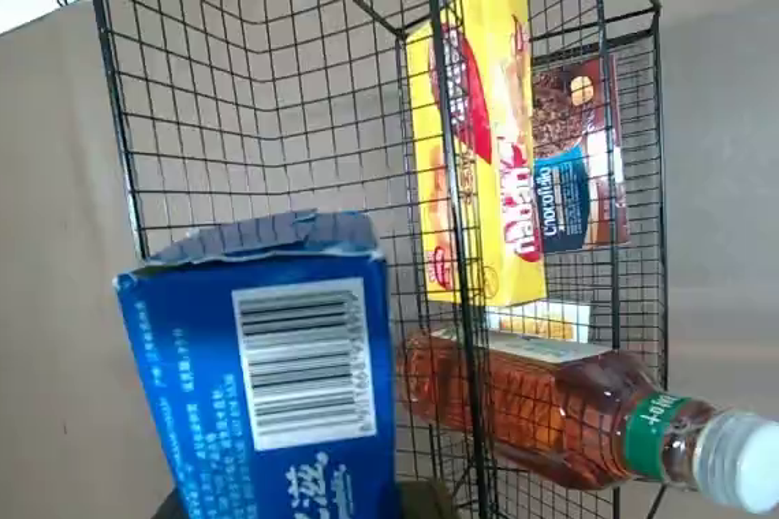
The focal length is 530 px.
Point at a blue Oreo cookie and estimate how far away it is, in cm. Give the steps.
Pixel: (269, 425)
Edges: (162, 444), (394, 431)
Size in the image = sqrt((394 - 162)**2 + (444 - 431)**2) = 232 px
Real size ~ 4.3 cm
Distance = focal length * real size / size in the image = 530 * 4.3 / 232 = 9.8 cm
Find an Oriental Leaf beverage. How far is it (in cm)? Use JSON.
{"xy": [574, 409], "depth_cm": 26.9}
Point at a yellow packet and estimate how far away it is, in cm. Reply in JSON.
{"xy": [473, 164], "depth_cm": 34.3}
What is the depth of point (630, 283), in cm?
50.4
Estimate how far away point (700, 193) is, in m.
0.466
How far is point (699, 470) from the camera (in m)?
0.220
